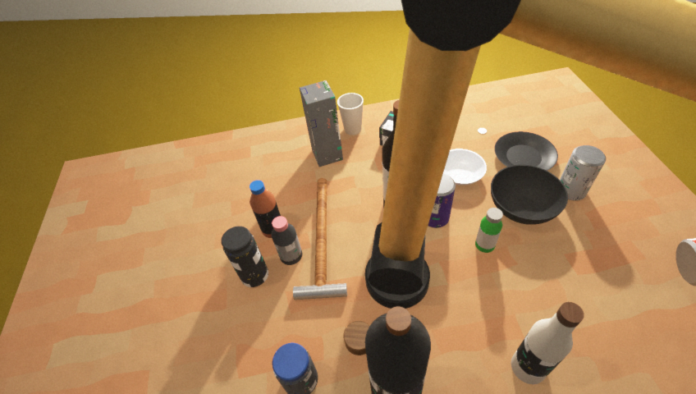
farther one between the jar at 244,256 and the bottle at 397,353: the jar
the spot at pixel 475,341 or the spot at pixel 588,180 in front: the spot at pixel 475,341
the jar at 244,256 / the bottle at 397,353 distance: 391 millimeters
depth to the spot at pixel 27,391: 778 millimeters
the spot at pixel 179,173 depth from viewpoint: 1126 millimeters
